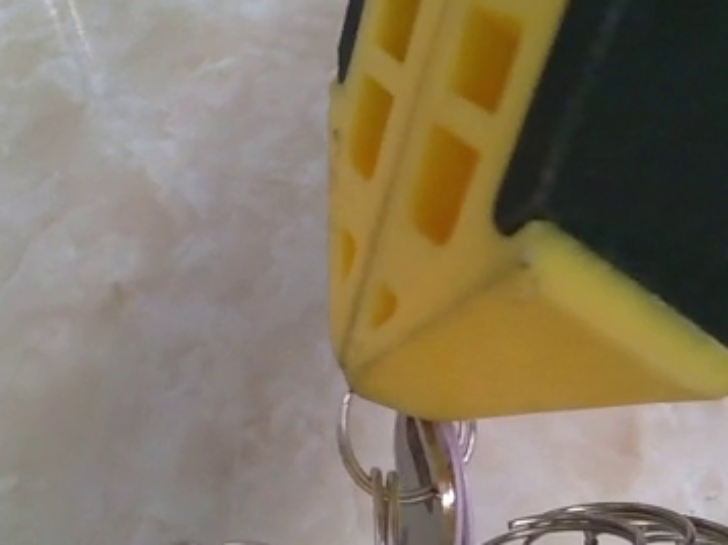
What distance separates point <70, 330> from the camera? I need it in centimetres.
30.1 cm
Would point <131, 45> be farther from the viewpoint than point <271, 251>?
yes
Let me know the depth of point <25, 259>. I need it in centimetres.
32.7 cm
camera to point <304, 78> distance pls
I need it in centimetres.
39.1 cm
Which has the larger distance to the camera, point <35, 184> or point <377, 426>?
point <35, 184>
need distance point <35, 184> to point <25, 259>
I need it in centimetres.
4.4 cm
